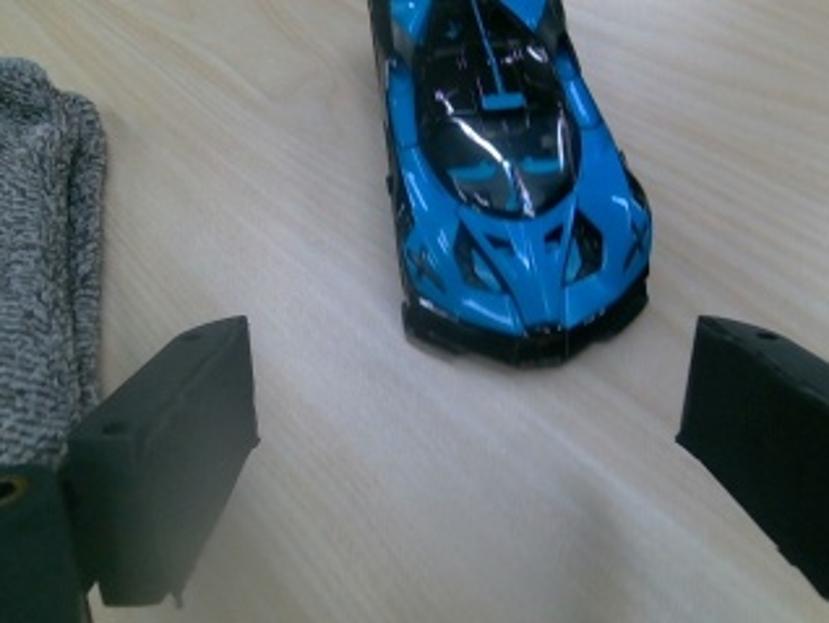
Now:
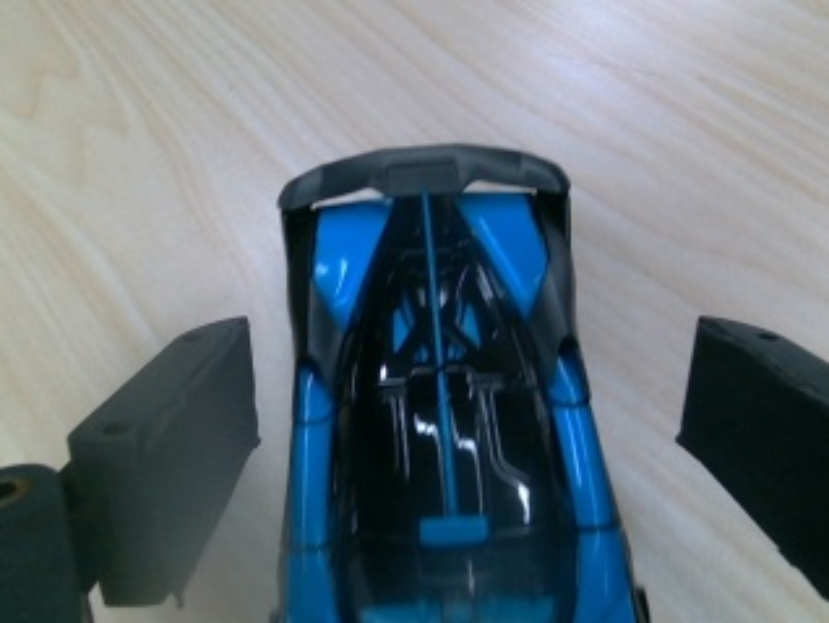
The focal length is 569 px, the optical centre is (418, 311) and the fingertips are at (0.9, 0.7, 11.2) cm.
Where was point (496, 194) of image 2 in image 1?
out of view
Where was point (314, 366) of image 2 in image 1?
[397, 55]
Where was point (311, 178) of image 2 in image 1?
out of view
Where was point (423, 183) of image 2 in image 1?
out of view
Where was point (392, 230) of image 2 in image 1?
out of view
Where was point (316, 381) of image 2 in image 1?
[400, 65]
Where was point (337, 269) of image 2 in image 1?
[407, 6]
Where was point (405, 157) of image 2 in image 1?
out of view
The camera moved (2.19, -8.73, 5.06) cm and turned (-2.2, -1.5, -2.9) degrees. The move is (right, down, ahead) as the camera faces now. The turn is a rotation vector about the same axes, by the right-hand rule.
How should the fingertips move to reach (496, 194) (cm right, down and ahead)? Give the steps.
Match in image 1: out of view, so can't triangulate
Depth ≈ 12.6 cm
Right of the camera = (x − centre x) × depth ÷ focal length = (496 − 418) × 12.6 ÷ 569 = 1.7 cm
Down from the camera = (y − centre y) × depth ÷ focal length = (194 − 311) × 12.6 ÷ 569 = -2.6 cm
Offset = (right, down, depth) − fingertips = (1.7, -2.6, 12.6) − (0.9, 0.7, 11.2) = (0.8, -3.3, 1.4) cm
Between the fingers? no
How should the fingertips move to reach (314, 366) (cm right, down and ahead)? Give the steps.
Match in image 1: (397, 55)
Lens distortion: small
Corrected for the turn = (397, 55) rotated by (2.2, 1.5, 2.9) degrees = (425, 28)
Shift in y = 28 − 366 = -338 px
Pixels from centre = 28 − 311 = -283 px
Depth = (focal length × move down − pixels from centre × move ahead) ÷ shift = (569 × (-8.73) − (-283) × 5.06) ÷ (-338) = (-4967.37 − (-1431.98)) ÷ (-338) = -3535.39 ÷ (-338) = 10.5 cm
Right of the camera = (x − centre x) × depth ÷ focal length = (314 − 418) × 10.5 ÷ 569 = -1.9 cm
Down from the camera = (y − centre y) × depth ÷ focal length = (366 − 311) × 10.5 ÷ 569 = 1.0 cm
Offset = (right, down, depth) − fingertips = (-1.9, 1.0, 10.5) − (0.9, 0.7, 11.2) = (-2.8, 0.3, -0.7) cm
Between the fingers? maybe
